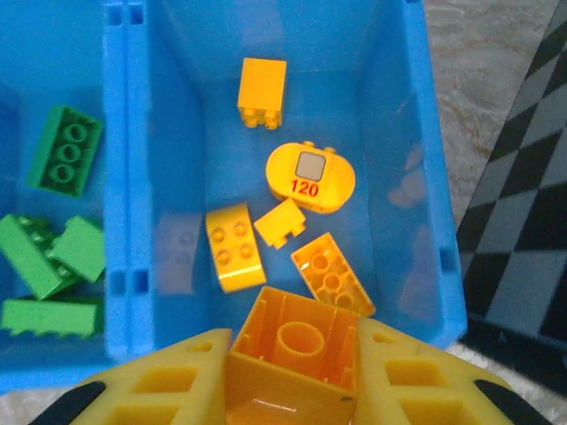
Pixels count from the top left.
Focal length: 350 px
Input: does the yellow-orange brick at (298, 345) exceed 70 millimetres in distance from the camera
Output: Yep.
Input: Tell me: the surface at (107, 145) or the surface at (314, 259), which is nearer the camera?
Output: The surface at (107, 145).
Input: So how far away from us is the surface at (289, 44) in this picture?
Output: Approximately 250 millimetres.
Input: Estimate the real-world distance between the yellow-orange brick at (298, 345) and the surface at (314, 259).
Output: Approximately 152 millimetres.
